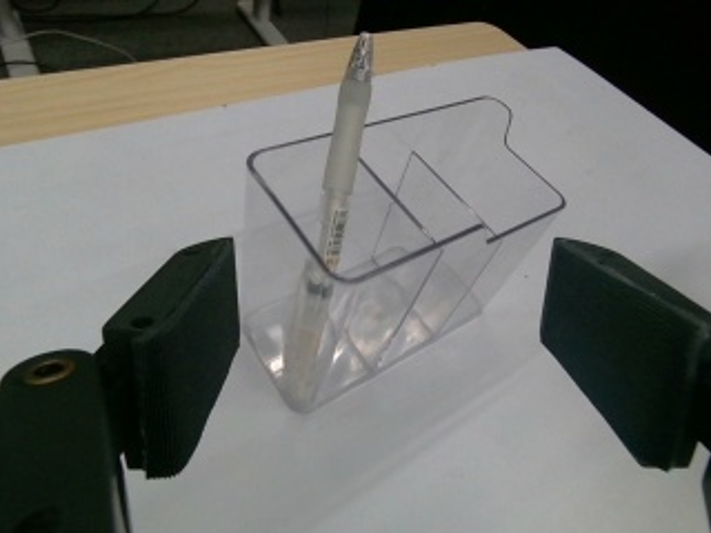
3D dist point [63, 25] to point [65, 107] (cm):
138.2
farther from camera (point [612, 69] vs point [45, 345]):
point [612, 69]
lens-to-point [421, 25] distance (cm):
129.7
